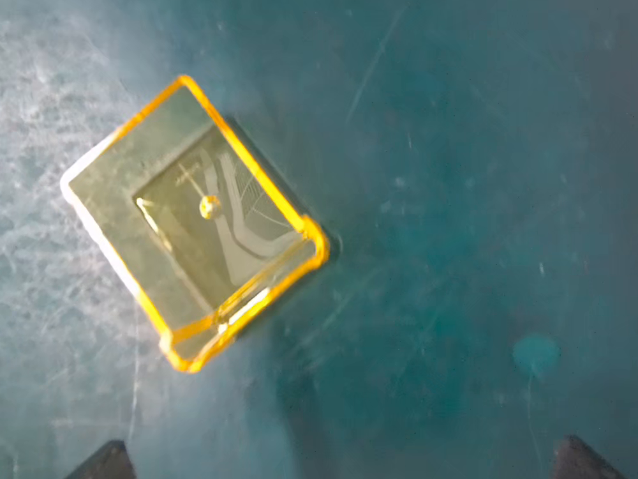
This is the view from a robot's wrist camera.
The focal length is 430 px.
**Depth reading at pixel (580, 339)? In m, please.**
0.144 metres

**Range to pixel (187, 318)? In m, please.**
0.146 metres

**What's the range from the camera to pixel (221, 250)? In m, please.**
0.146 metres

